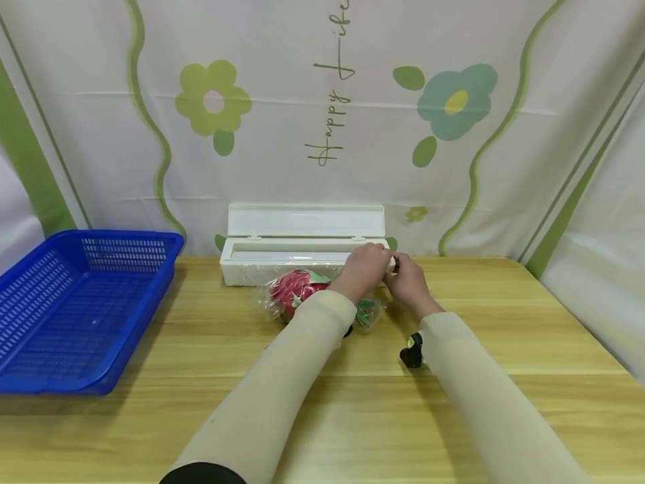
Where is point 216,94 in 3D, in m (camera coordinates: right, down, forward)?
(-0.179, -0.275, 0.513)

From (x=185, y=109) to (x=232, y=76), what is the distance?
0.102 m

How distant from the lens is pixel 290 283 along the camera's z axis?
514mm

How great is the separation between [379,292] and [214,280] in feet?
1.142

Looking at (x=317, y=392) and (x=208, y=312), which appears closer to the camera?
(x=317, y=392)

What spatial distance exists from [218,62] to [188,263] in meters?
0.452

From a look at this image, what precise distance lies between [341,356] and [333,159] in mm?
402

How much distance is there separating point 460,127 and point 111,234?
70.7 cm

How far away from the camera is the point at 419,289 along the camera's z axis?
0.550 metres

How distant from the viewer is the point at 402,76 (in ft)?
1.713

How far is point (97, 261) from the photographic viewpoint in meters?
0.623

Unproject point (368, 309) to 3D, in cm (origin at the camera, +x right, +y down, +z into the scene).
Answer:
(8.6, 14.1, 60.1)

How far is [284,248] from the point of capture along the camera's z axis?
0.667 meters

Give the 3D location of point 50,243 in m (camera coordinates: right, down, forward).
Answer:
(-0.518, 0.003, 0.550)

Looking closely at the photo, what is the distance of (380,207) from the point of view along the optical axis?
2.273 feet

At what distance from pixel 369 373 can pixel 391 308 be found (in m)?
0.159

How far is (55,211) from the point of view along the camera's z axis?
568 millimetres

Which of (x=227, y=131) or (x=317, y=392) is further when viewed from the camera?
(x=227, y=131)

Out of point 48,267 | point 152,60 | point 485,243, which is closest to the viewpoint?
point 152,60

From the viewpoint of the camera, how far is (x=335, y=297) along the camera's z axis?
43.3cm

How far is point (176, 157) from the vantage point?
0.574 m

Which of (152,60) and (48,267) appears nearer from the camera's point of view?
(152,60)

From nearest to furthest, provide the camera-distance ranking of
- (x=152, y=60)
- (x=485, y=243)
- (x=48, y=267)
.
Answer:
(x=152, y=60)
(x=48, y=267)
(x=485, y=243)
